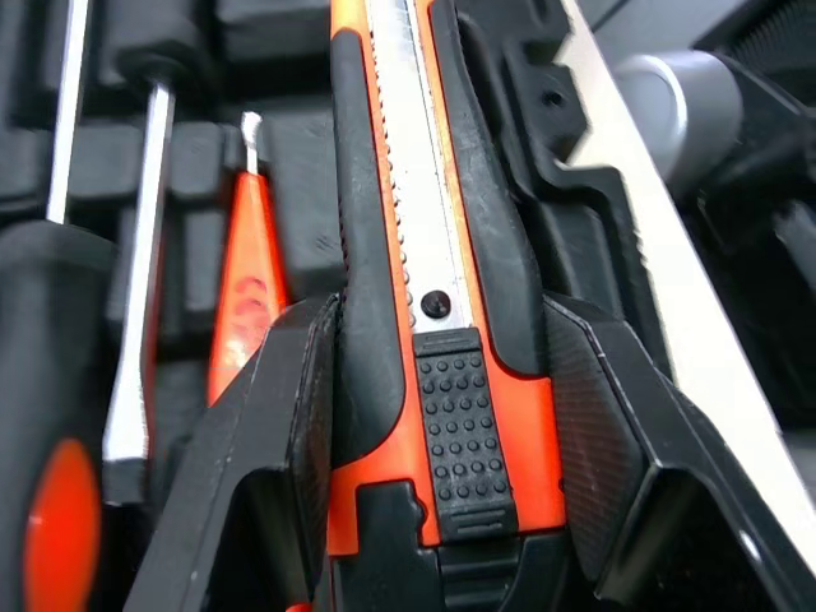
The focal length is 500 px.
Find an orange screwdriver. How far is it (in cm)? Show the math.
Pixel: (253, 287)
Opposite edges: (225, 258), (282, 265)
Span in the image = √((282 − 225)² + (265 − 258)²) = 57 px
True span ≈ 1.2 cm
Depth = focal length × true span ÷ span in the image = 500 × 1.2 ÷ 57 = 10.5 cm
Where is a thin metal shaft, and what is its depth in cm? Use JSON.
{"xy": [125, 432], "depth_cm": 8.6}
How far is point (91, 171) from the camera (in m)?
0.109
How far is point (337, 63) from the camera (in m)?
0.107
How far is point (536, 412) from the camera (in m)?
0.081
